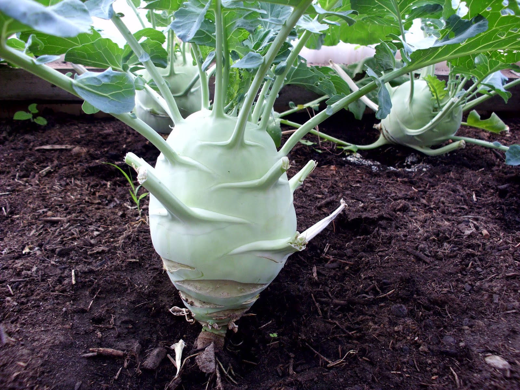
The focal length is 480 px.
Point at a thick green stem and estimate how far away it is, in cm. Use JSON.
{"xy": [149, 69], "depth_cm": 42.4}
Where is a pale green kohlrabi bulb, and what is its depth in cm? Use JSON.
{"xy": [225, 216], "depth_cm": 40.8}
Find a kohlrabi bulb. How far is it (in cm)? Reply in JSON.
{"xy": [417, 117], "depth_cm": 83.4}
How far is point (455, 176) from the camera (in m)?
0.791
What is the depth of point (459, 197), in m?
0.722
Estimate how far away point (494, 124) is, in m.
0.843
